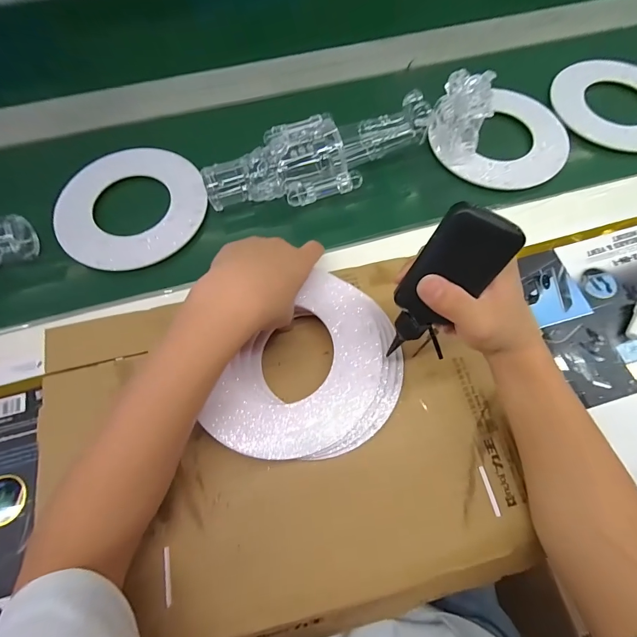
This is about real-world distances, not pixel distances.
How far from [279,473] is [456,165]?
452 millimetres

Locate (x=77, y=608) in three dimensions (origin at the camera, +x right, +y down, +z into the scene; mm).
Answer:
(-156, 187, 226)

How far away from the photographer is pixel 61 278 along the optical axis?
476 mm

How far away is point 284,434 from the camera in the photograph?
0.32 meters

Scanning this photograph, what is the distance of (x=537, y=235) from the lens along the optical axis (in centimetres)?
49.0

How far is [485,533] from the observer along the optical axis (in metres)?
0.32

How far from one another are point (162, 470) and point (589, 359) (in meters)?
0.44

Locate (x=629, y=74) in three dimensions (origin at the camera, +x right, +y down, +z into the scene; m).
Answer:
(0.484, -0.379, 0.544)

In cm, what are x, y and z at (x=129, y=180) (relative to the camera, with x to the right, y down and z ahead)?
(-25.8, -18.7, 47.6)

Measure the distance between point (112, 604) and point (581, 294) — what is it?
21.02 inches

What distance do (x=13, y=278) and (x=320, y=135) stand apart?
16.81 inches

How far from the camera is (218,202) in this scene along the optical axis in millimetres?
444

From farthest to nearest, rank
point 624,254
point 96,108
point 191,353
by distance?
point 96,108 > point 624,254 > point 191,353

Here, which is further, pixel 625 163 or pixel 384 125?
pixel 625 163

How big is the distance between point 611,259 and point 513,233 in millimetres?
303

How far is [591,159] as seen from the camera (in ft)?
1.67

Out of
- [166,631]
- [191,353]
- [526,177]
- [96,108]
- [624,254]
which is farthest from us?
[96,108]

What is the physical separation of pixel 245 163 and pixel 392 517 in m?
0.43

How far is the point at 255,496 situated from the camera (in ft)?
1.12

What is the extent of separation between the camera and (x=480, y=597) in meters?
0.45

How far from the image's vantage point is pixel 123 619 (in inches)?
9.60

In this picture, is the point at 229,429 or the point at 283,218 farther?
the point at 283,218

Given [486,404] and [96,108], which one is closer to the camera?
[486,404]
